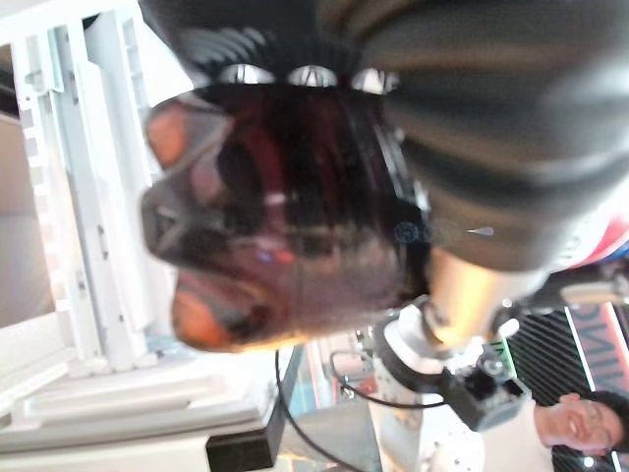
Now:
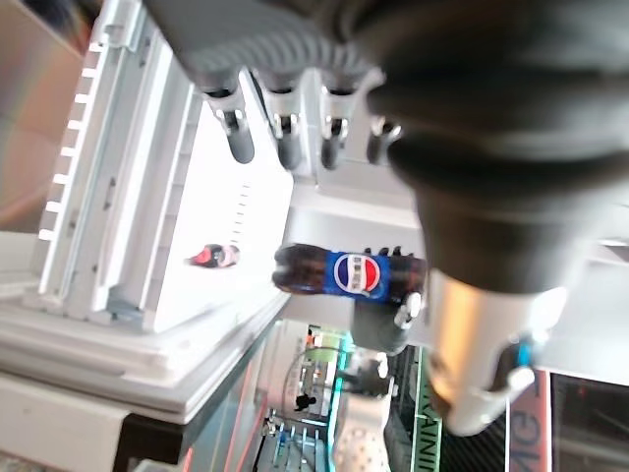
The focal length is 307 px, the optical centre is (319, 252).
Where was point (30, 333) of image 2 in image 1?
[88, 400]
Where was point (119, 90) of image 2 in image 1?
[66, 137]
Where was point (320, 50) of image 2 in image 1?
moved
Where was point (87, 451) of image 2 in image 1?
out of view
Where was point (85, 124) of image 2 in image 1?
[48, 185]
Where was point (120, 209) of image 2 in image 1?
[119, 253]
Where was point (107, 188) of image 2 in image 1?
[98, 237]
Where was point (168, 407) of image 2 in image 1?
[243, 417]
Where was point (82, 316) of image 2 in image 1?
[129, 366]
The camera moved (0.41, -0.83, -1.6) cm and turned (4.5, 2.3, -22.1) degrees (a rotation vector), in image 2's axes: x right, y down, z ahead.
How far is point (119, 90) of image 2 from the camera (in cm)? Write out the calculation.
Same point in image 1: (66, 137)
Lens distortion: small
Corrected for the turn = (66, 137) rotated by (-4.5, -2.3, 22.1) degrees = (113, 73)
Parallax in y = 73 - 90 = -17 px
Pixels from centre = 73 - 252 = -179 px
Depth = (focal length · move down - pixels from centre · move ahead) / parallax = (307 · (-0.83) - (-179) · (-1.6)) / (-17) = (-254.81 - 286.4) / (-17) = -541.21 / (-17) = 31.8 cm
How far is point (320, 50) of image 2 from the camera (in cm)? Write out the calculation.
Same point in image 1: it moved, so can't triangulate
Estimated depth ≈ 7.5 cm
